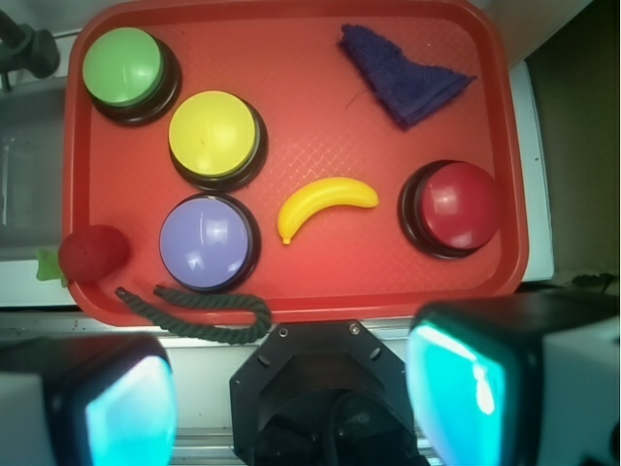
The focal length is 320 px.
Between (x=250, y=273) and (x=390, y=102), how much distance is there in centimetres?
19.3

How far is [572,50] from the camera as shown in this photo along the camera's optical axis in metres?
0.245

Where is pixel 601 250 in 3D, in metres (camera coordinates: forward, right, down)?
(0.248, 0.261, 0.011)

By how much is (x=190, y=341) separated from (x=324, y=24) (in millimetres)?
319

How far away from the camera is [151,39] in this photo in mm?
260

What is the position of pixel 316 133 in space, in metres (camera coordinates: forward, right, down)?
(0.288, 0.020, -0.094)

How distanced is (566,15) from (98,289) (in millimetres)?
440

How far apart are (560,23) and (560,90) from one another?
7.5 centimetres

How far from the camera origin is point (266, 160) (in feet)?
0.939

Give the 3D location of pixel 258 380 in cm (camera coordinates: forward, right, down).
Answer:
(26.2, -3.0, 11.8)

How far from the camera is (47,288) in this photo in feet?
0.931

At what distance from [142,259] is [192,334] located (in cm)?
8.3

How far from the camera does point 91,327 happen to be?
281 mm

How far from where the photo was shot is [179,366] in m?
0.278

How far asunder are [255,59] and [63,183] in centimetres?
20.5

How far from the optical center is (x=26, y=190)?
0.301 m

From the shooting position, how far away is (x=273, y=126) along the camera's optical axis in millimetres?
289

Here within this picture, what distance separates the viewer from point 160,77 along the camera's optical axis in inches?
10.41
